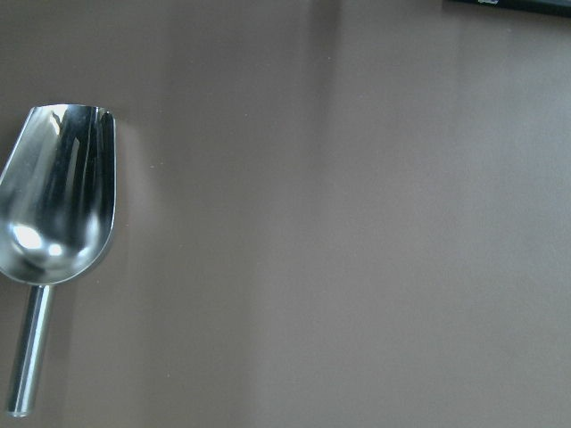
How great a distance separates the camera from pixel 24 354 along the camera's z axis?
1.091 ft

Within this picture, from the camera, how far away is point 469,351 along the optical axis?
0.34 m

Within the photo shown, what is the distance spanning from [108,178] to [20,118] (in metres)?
0.10

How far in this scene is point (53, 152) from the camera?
33.0 centimetres

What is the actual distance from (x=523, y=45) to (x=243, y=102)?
232 millimetres

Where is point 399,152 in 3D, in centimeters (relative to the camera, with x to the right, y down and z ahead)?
(9.2, -4.9, 33.7)

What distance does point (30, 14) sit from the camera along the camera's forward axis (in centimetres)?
34.8

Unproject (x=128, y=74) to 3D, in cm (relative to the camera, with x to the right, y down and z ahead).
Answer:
(-13.3, -11.6, 34.5)

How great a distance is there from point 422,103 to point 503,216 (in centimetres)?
11.2

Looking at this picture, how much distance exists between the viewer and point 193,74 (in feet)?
1.13

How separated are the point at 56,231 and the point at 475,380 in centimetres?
35.7

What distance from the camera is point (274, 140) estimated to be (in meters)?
0.34

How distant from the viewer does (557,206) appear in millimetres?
332

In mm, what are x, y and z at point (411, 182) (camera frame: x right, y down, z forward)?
(102, -25, 337)

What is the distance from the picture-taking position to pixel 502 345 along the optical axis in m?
0.33

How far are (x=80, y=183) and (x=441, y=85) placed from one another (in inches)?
11.86

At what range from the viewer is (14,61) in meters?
0.35

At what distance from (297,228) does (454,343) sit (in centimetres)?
15.8
